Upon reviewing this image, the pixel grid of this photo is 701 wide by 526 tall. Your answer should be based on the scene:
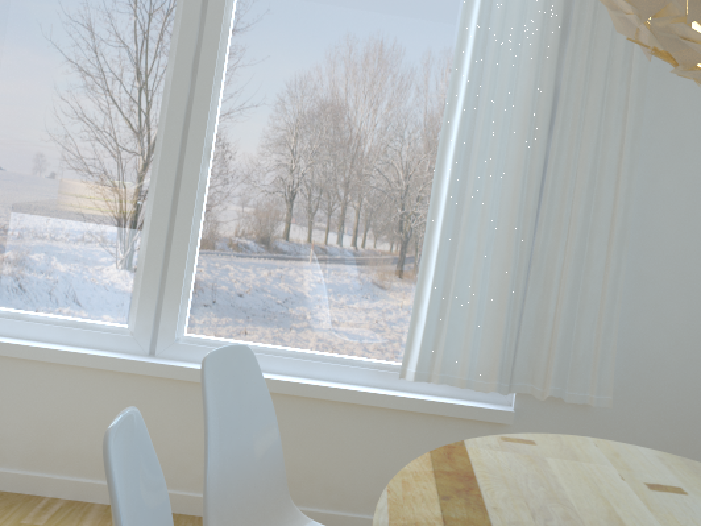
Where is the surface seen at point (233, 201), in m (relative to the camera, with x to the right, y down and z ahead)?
(-0.44, -0.24, 4.44)

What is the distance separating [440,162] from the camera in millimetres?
4303

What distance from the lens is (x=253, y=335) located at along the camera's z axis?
14.7 feet

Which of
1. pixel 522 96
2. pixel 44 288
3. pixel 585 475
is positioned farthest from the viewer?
pixel 44 288

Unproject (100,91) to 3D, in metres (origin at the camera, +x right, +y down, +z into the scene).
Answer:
(-0.93, -0.64, 4.42)

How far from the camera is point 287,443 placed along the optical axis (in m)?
4.42

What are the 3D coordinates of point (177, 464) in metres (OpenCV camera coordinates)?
(-0.63, 0.74, 4.43)

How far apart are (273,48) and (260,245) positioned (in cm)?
75

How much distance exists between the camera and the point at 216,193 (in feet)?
14.6

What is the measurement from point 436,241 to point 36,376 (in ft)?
5.06

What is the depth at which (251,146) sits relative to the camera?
4424 mm

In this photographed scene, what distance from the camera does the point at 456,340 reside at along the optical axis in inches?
168

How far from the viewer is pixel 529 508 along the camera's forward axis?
2.39m

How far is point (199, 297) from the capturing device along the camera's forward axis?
4.47 meters

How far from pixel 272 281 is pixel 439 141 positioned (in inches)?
32.5

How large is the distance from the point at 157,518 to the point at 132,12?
106 inches

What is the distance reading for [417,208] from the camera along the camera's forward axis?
443 cm

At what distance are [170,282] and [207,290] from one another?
0.14 m

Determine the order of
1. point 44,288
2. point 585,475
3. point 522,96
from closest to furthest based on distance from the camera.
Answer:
point 585,475, point 522,96, point 44,288

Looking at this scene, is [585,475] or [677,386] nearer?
[585,475]

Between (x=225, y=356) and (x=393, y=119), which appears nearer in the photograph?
(x=225, y=356)

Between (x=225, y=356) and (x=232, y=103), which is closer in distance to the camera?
(x=225, y=356)

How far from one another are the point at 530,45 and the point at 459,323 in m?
1.05
